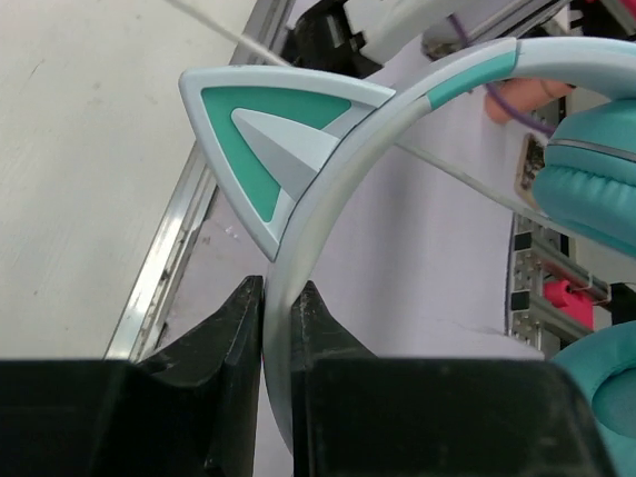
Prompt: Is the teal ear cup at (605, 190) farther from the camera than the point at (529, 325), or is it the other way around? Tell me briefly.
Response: The point at (529, 325) is farther.

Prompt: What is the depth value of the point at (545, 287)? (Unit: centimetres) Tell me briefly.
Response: Roughly 76.9 cm.

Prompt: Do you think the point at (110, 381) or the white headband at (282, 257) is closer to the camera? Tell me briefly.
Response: The point at (110, 381) is closer.

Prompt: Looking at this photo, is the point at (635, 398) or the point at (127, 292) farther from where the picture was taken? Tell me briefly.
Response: I'd go with the point at (127, 292).

